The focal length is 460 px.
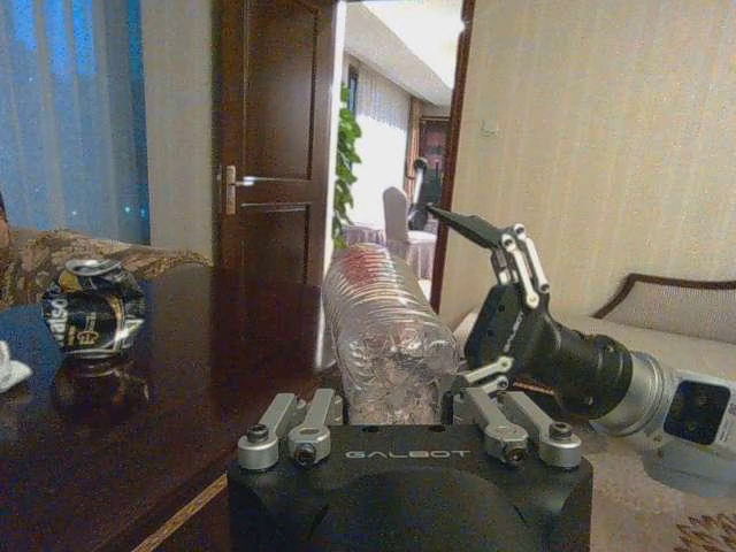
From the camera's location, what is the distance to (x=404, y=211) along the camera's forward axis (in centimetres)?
429.4

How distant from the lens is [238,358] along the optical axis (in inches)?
20.95

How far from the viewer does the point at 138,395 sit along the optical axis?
0.43 meters

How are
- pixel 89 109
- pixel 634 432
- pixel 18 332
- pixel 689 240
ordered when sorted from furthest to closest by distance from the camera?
1. pixel 89 109
2. pixel 689 240
3. pixel 18 332
4. pixel 634 432

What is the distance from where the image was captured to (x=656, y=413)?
1.057ft

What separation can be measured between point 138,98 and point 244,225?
1.29m

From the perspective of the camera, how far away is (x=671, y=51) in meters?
2.13

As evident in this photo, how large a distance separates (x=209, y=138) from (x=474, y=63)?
146.9cm

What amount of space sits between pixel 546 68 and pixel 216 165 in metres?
1.78

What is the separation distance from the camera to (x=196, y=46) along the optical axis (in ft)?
7.18

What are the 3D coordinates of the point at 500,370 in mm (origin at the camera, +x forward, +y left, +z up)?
(318, -92, -63)

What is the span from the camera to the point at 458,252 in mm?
2691

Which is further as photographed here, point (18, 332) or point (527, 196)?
point (527, 196)

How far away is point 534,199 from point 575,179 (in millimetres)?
227

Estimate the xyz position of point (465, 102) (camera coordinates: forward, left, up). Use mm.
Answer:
(2527, -534, 1003)

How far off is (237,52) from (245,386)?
215.8cm

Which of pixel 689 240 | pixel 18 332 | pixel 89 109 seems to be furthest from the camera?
pixel 89 109

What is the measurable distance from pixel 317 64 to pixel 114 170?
1408 mm

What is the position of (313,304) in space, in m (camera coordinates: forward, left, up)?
(0.766, 0.095, -0.037)

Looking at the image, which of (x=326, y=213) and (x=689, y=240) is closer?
(x=689, y=240)

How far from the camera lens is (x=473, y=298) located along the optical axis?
106.62 inches

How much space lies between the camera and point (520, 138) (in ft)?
8.05

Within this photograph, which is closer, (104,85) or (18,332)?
(18,332)
